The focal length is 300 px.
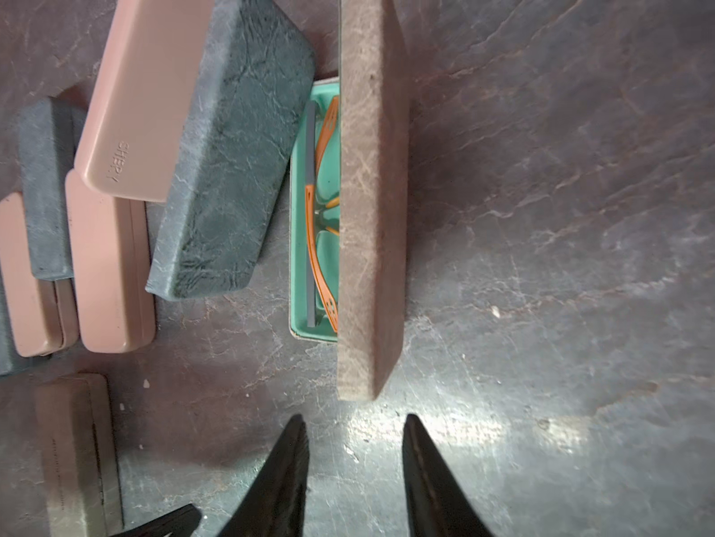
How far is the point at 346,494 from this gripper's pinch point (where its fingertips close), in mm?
169

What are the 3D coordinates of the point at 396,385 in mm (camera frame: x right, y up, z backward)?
(26, -74, -208)

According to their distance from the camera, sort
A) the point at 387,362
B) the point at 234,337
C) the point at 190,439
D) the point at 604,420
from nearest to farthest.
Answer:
the point at 387,362, the point at 604,420, the point at 234,337, the point at 190,439

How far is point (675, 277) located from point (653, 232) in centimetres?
2.3

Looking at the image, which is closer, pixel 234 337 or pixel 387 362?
pixel 387 362

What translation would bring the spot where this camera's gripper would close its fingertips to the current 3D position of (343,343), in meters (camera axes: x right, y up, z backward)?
(-0.005, 0.020, -0.030)

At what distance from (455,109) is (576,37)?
6.6cm

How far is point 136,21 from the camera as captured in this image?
0.533 feet

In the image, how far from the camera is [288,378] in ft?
0.784

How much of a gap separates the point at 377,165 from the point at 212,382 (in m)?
0.244

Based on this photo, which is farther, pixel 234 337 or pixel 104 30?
pixel 104 30

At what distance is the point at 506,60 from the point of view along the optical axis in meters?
0.173

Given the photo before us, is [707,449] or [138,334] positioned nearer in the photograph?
[707,449]

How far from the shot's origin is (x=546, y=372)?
0.176 m

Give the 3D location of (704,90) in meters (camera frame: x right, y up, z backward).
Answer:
(0.166, 0.079, -0.145)

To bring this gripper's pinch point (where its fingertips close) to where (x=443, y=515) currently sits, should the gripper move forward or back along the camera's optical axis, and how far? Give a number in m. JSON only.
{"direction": "back", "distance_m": 0.033}

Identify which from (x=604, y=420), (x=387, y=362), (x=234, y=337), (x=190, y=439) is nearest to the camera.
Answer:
(x=387, y=362)

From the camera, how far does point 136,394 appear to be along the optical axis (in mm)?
305

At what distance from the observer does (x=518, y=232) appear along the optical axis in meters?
0.176

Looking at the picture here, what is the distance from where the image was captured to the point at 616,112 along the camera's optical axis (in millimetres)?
157

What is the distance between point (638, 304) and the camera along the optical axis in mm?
159

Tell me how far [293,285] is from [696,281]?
0.724ft

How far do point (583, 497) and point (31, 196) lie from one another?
50.7 cm

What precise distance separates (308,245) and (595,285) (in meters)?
0.165

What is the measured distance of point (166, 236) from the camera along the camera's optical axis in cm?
16.0

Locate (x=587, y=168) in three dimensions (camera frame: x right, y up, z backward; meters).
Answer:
(0.123, 0.050, -0.163)

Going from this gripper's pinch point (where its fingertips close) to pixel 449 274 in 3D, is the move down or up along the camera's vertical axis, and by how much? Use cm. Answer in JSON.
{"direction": "up", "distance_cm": 4.6}
